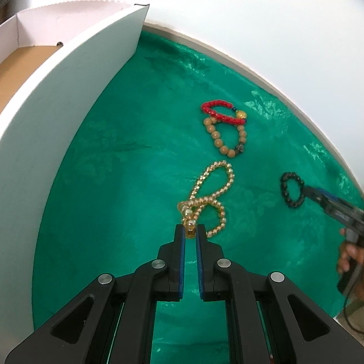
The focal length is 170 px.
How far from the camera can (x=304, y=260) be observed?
0.231 metres

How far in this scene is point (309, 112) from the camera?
11.39 inches

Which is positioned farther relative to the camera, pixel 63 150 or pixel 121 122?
pixel 121 122

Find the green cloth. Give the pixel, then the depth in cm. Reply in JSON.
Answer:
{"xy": [123, 173], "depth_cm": 17.0}

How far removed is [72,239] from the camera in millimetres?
133

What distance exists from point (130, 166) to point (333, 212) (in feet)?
0.880

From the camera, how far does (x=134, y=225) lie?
0.159 meters

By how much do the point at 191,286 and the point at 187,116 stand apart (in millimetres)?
208

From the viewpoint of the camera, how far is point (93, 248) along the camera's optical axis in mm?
138

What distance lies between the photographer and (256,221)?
0.214 metres

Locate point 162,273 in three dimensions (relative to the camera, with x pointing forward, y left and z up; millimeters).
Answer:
(66, 9, -39)

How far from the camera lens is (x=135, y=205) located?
0.165 meters

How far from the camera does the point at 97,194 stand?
154 mm

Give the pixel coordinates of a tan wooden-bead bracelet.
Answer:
(219, 138)

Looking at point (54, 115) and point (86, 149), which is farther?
point (86, 149)

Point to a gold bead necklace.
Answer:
[210,196]

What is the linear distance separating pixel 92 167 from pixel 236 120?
0.678 feet

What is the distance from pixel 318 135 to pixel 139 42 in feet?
1.442

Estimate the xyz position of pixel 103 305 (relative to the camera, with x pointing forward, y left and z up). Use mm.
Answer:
(45, 28, -43)

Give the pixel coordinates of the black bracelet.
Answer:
(291,189)

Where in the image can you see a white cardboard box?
(36, 117)

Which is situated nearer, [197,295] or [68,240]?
[68,240]

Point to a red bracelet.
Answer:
(222, 111)
